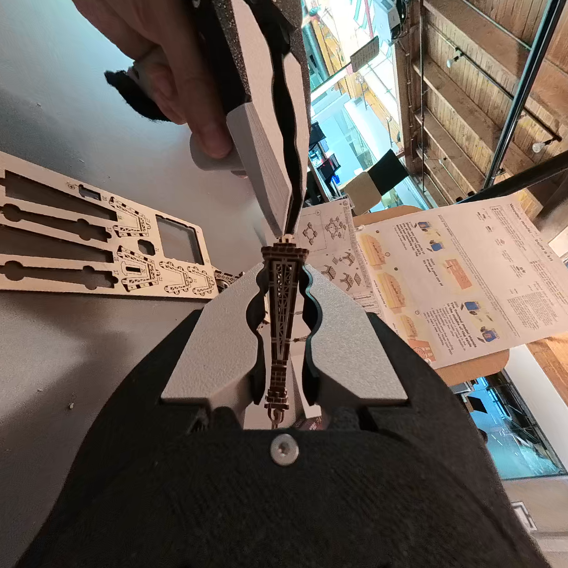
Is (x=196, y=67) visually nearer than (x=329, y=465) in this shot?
No

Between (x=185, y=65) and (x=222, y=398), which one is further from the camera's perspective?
(x=185, y=65)

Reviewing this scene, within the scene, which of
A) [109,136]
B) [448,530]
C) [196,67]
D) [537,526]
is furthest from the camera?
[537,526]

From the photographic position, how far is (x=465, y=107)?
4.317m

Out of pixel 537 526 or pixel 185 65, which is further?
pixel 537 526

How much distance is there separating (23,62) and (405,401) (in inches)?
12.93

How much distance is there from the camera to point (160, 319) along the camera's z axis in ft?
0.630

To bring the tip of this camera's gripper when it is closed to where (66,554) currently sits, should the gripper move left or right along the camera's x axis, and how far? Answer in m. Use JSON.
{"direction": "left", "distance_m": 0.034}

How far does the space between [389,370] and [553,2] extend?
387.1cm

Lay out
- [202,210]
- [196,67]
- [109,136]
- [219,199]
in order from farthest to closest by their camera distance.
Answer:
[219,199] → [202,210] → [109,136] → [196,67]

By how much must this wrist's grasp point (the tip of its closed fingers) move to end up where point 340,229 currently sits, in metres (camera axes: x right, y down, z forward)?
(0.103, -0.085, 0.285)

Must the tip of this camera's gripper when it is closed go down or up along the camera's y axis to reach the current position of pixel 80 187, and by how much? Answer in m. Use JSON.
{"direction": "up", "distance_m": 0.058}

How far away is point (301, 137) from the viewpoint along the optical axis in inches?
5.58

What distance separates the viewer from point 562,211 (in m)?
2.684

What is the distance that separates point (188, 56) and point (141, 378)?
0.134m

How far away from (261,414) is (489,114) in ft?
19.716

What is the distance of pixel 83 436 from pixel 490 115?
19.928 feet

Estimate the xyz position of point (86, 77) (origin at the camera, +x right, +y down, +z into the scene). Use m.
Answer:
(-0.193, -0.202, 0.233)

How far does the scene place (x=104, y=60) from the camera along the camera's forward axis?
26.9cm

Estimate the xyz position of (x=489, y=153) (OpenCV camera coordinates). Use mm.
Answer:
(3761, -2384, 4369)

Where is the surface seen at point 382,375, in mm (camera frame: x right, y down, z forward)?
(29, 27, 69)

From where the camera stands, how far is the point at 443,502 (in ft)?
0.140

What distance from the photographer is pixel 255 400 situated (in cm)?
7.7

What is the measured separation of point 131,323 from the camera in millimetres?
170

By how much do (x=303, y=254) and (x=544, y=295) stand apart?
1.814 feet

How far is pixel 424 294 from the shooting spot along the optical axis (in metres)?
0.425

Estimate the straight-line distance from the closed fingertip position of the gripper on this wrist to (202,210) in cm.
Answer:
21.0
